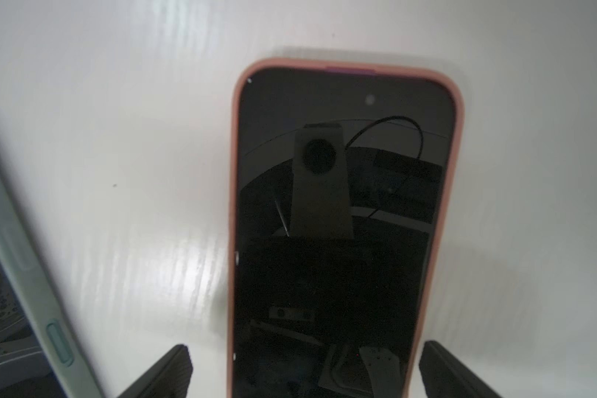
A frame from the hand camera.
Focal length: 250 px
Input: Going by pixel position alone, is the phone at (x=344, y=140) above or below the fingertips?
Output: above
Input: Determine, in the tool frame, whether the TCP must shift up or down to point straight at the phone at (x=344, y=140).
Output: up
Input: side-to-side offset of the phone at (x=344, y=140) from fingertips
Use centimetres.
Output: 1.3 right
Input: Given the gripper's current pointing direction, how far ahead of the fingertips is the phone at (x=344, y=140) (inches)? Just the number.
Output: 0.9
